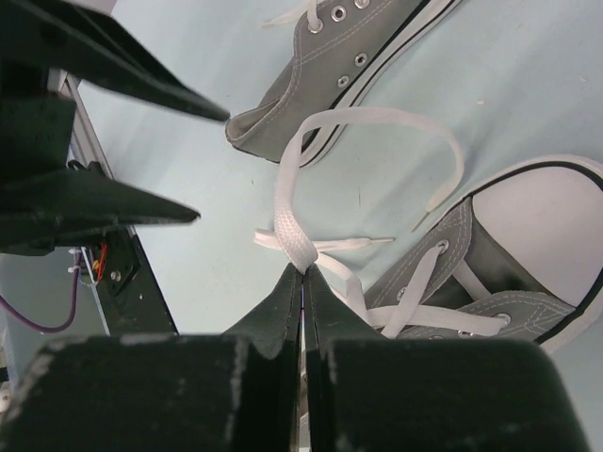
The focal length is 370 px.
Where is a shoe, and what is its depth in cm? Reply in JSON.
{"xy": [349, 40], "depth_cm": 23.0}
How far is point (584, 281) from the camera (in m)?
0.170
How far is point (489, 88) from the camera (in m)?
0.229
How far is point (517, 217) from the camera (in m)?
0.180
